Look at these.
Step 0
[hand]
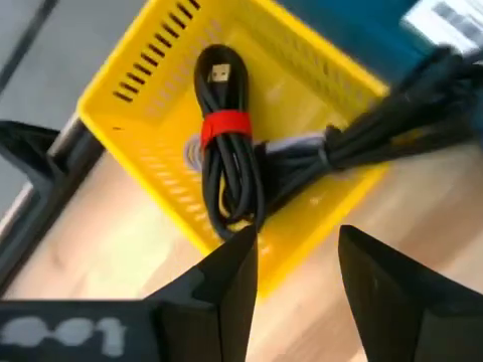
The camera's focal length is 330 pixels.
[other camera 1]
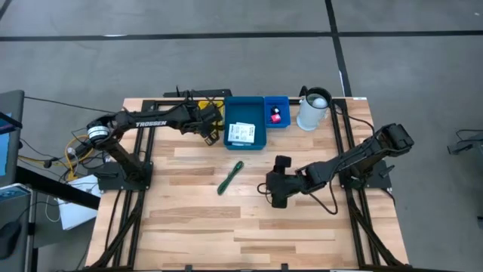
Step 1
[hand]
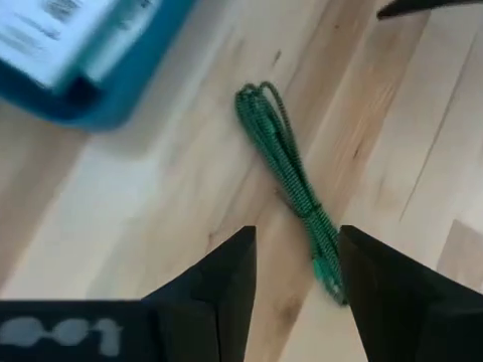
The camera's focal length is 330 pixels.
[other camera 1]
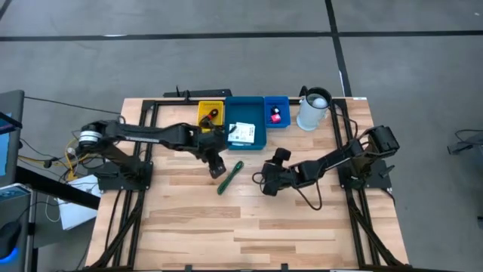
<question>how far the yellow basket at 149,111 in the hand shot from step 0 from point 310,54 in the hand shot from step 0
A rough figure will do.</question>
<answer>Estimated: 11 centimeters.</answer>
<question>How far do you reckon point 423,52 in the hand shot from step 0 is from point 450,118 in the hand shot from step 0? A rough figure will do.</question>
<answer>Approximately 7 centimeters.</answer>
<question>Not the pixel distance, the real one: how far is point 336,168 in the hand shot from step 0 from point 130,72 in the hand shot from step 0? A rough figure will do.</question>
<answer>They're about 13 centimeters apart.</answer>
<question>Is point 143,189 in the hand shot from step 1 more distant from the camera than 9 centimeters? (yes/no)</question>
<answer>Yes.</answer>
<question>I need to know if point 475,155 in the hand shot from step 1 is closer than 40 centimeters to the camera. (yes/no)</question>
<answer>Yes.</answer>
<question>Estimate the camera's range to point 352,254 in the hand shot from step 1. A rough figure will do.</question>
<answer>It's 9 centimeters away.</answer>
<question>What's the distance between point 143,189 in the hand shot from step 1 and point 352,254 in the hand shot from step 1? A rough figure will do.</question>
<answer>About 16 centimeters, straight-line.</answer>
